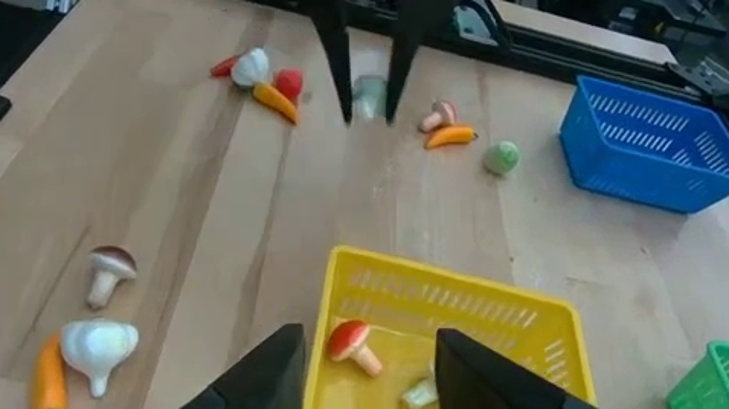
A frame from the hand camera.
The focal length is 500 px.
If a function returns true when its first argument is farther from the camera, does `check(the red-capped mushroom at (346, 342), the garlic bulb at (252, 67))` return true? no
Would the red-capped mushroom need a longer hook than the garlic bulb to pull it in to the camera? no
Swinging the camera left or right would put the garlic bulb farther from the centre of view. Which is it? right
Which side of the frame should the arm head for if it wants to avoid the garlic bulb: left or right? right
